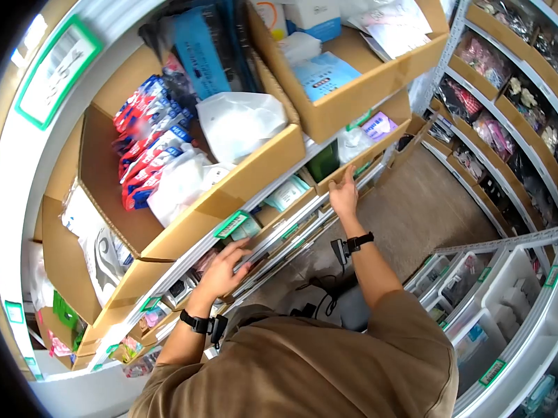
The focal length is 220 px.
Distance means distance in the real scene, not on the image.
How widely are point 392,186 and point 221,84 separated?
1667 millimetres

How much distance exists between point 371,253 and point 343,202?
0.480 feet

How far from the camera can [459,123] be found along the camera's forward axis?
0.903 metres

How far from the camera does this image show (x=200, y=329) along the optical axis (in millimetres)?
395

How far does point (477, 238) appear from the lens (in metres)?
1.351

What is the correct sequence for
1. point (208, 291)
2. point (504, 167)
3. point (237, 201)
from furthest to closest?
point (504, 167)
point (208, 291)
point (237, 201)

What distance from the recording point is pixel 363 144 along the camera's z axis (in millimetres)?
620

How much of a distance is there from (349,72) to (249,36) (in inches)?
9.38

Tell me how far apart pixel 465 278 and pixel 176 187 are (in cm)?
124.6

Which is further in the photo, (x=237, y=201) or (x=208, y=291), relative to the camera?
(x=208, y=291)

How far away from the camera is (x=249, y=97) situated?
247mm

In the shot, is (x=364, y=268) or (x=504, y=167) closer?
(x=364, y=268)

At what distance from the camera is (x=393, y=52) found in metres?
0.279

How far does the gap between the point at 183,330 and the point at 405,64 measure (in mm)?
650

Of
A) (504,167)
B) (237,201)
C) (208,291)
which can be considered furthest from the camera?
(504,167)

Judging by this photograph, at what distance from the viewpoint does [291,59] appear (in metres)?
0.367

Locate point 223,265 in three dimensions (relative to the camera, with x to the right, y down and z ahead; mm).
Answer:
(-122, 122, 444)

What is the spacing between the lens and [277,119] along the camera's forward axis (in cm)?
23.9

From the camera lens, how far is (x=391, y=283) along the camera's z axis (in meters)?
0.410

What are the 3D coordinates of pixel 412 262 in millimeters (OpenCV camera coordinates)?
(987, 410, 1345)

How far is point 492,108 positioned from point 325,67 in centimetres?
106.8

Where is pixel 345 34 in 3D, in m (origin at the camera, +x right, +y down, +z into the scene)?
(0.149, -0.439, 0.387)
